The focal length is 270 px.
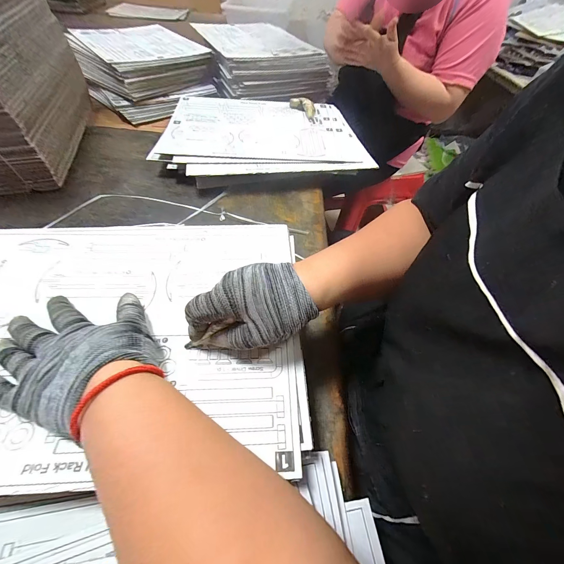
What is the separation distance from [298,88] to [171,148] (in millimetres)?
469

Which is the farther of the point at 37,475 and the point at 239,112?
the point at 239,112

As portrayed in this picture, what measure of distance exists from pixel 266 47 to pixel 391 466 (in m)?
1.05

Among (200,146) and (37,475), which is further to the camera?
(200,146)

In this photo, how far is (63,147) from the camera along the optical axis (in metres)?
0.55

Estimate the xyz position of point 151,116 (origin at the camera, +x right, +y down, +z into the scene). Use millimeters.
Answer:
(-347, -440, 722)

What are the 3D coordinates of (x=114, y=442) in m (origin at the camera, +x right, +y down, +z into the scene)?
(-0.101, 0.096, 0.163)

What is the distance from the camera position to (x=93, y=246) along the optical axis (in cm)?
34.7

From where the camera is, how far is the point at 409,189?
1081 mm

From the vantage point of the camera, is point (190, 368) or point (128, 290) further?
point (128, 290)

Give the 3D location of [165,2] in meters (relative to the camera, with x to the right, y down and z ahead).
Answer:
(-0.840, -2.011, 1.955)

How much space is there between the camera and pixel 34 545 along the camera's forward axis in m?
0.21

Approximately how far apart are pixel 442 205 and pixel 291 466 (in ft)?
0.90

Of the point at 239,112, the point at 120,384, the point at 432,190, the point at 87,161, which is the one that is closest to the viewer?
the point at 120,384

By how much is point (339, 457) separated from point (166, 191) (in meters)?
0.53

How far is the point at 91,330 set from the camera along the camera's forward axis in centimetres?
23.8

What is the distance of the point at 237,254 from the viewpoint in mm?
349

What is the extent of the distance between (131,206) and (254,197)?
0.23 metres

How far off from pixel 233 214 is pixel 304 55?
0.58 meters

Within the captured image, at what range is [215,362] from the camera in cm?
26.8

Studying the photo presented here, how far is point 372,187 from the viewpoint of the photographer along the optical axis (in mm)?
1062

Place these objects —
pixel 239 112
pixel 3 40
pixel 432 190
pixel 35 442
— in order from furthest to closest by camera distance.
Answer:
pixel 239 112 → pixel 3 40 → pixel 432 190 → pixel 35 442

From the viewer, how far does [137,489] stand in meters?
0.15
